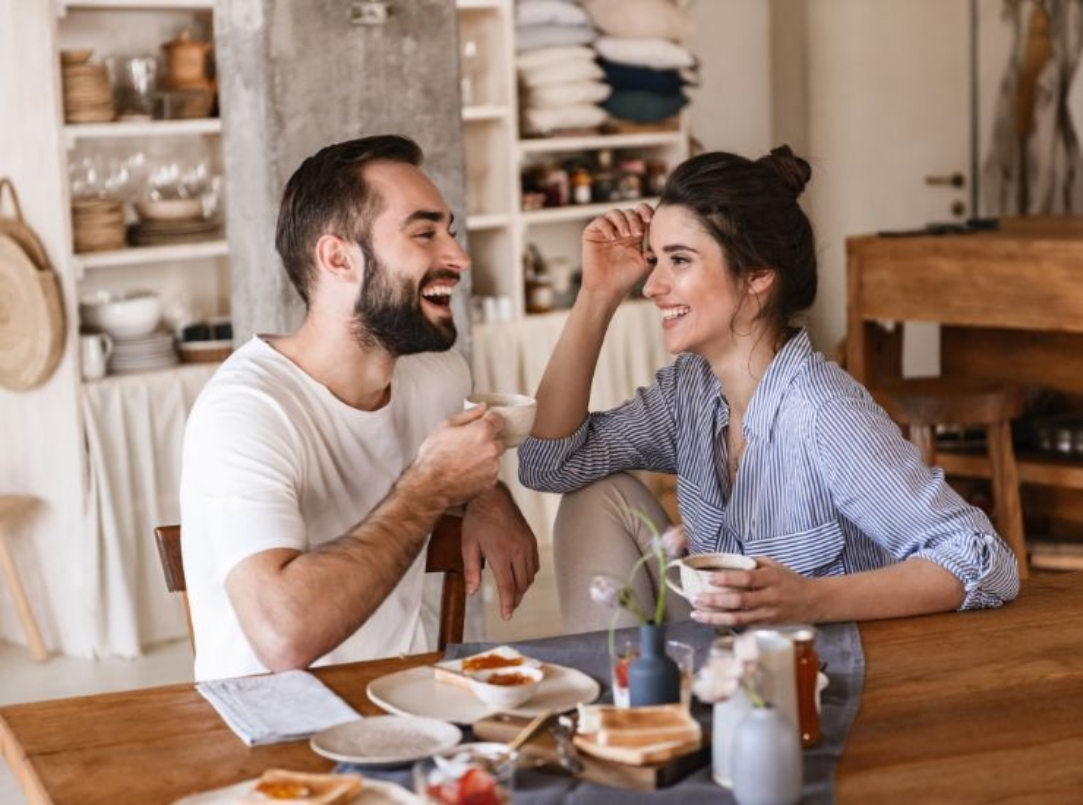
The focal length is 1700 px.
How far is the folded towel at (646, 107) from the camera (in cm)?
640.2
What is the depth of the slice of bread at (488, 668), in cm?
207.6
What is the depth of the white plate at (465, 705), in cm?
202.5
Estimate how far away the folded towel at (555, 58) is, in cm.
611.3
